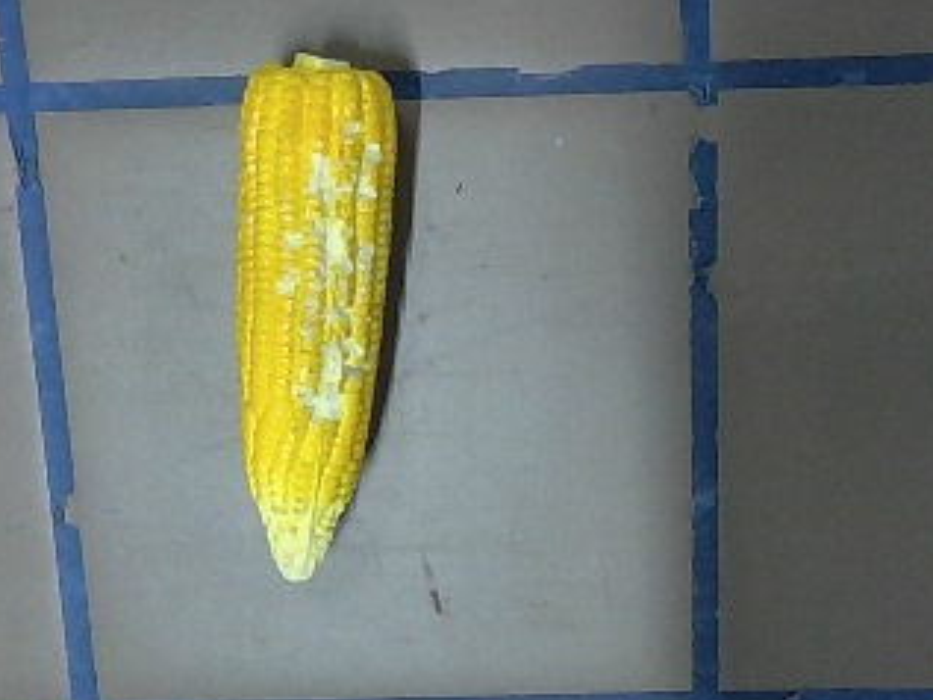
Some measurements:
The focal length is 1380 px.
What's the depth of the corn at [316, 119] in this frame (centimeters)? 43
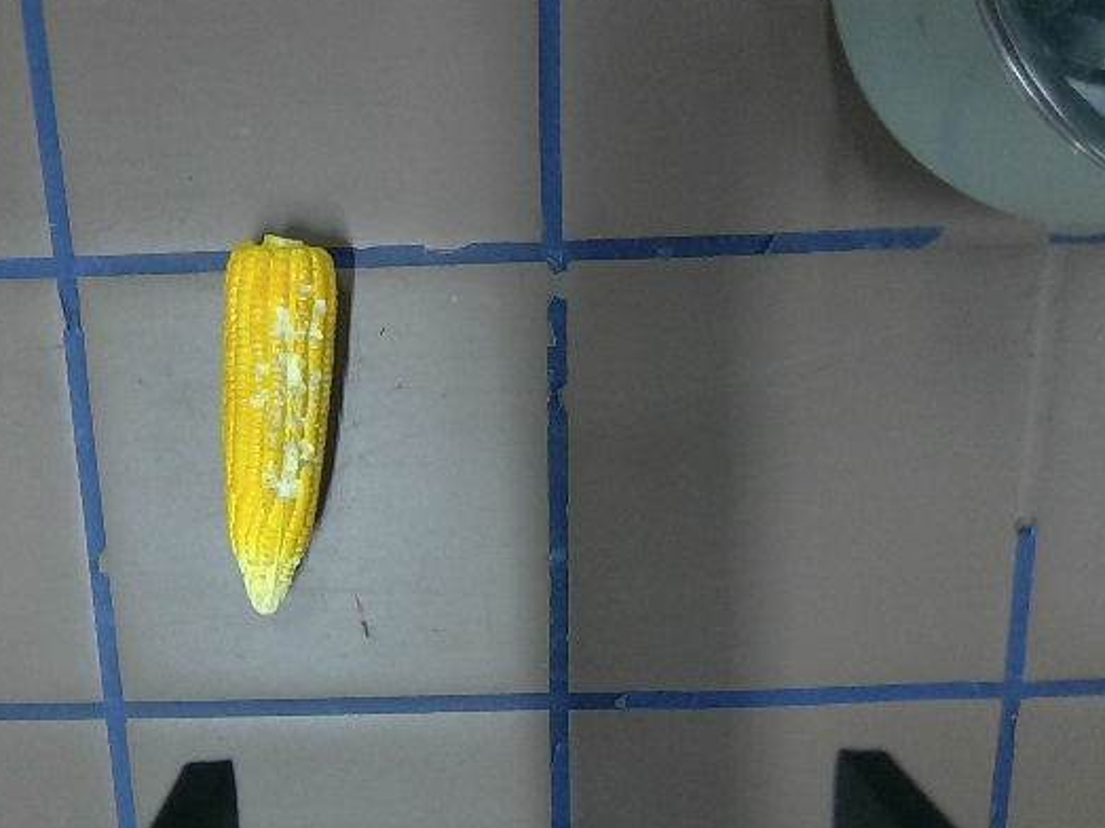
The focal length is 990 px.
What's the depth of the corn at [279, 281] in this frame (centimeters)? 43
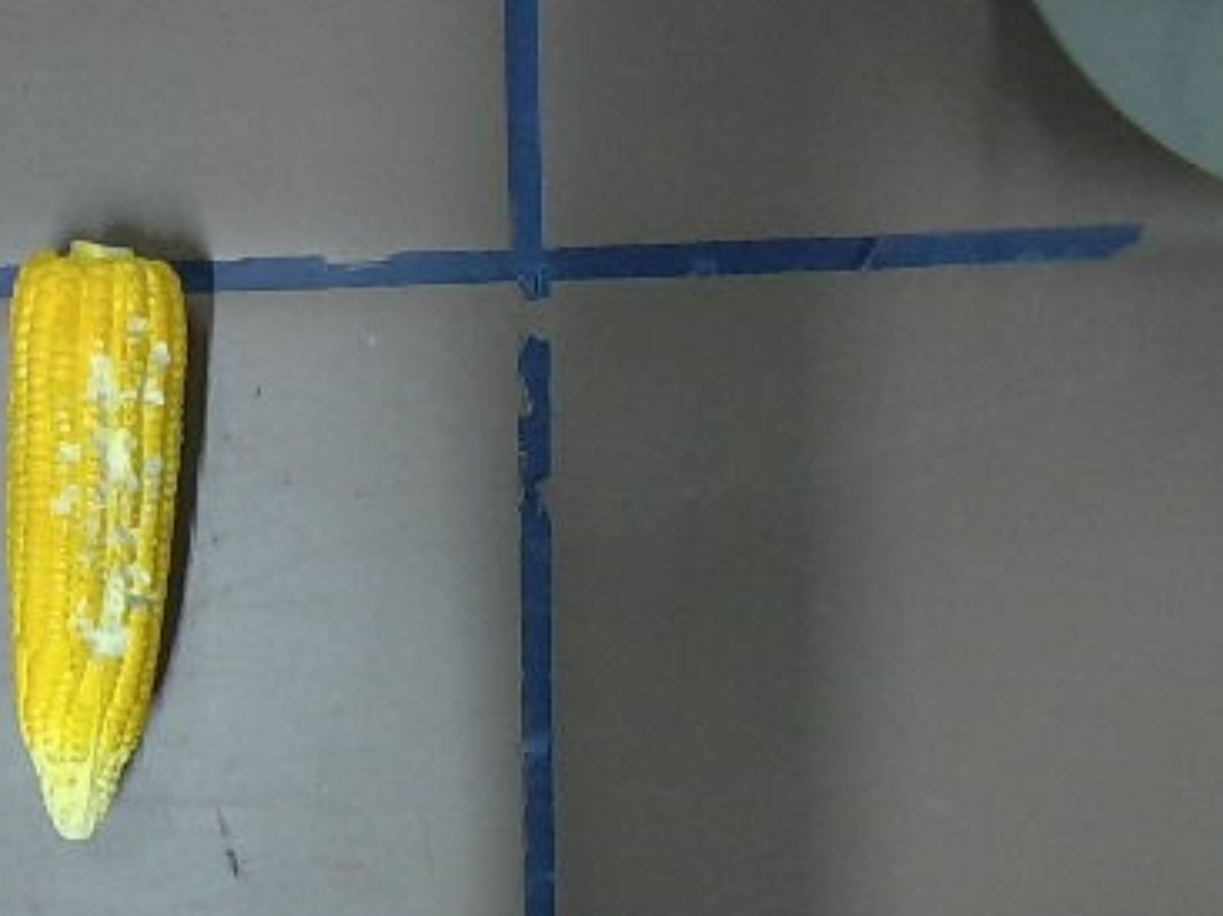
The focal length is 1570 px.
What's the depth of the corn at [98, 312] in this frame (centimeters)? 43
